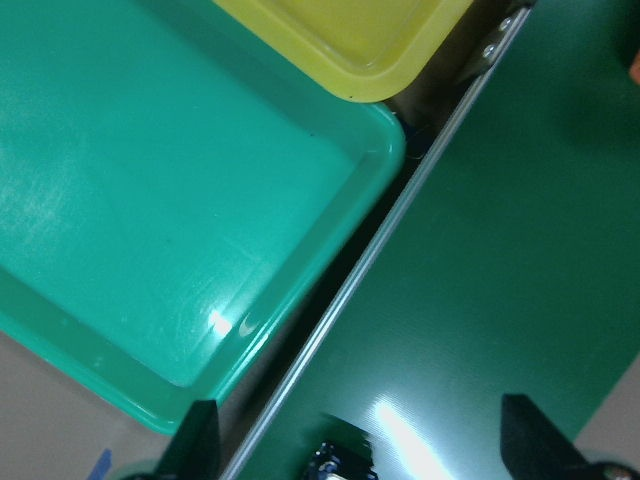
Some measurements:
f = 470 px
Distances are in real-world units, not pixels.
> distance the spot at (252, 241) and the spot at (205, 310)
roughly 6 centimeters
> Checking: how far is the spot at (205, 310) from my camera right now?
Around 31 centimeters.
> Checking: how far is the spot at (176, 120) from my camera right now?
The spot at (176, 120) sits about 29 centimeters away.
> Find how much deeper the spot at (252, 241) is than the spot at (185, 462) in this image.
Estimated 19 centimeters.
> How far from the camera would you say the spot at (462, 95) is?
The depth is 26 centimeters.
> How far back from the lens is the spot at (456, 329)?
It's about 24 centimeters away.
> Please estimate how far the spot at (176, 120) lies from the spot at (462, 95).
Roughly 17 centimeters in a straight line.
